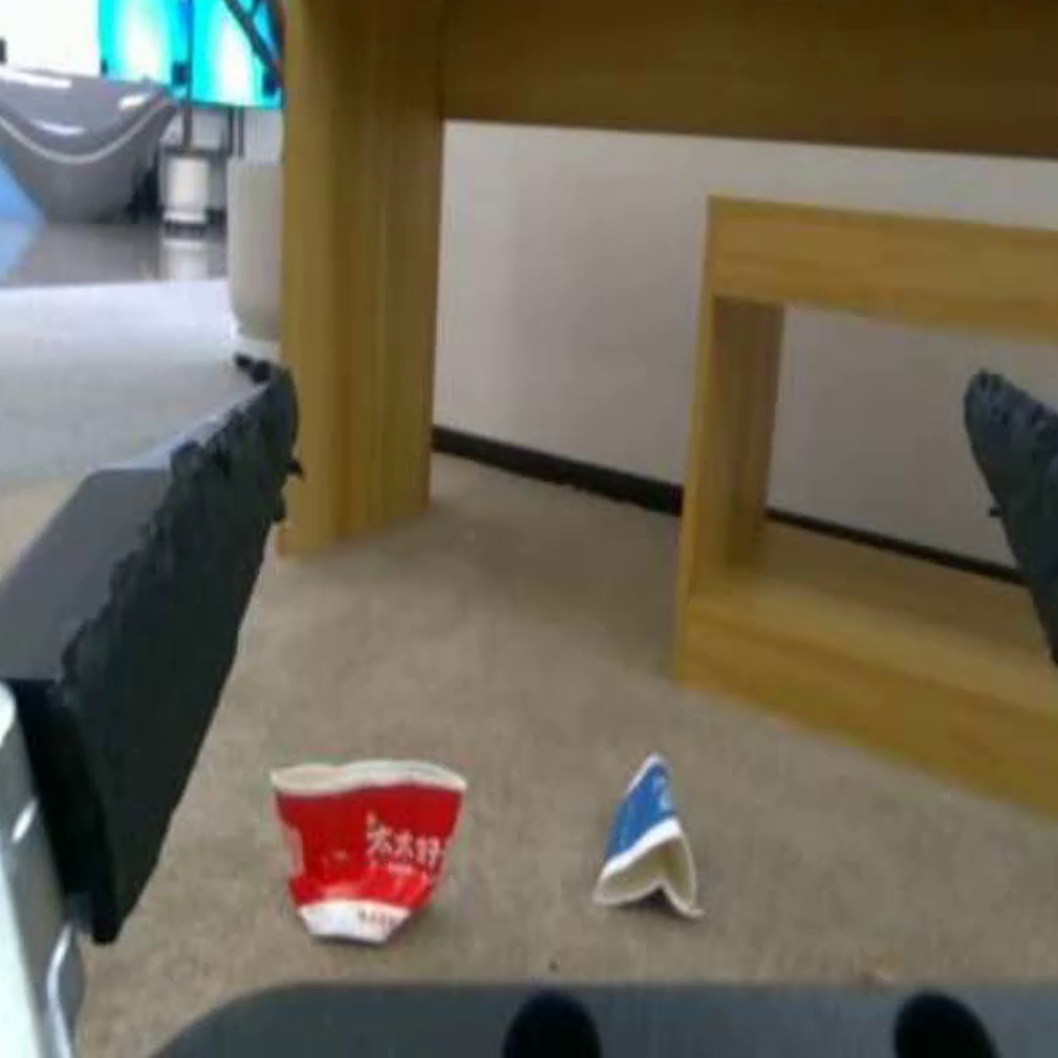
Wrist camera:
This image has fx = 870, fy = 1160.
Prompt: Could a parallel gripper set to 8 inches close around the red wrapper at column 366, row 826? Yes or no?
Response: Yes.

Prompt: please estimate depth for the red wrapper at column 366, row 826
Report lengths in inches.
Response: 28 inches.

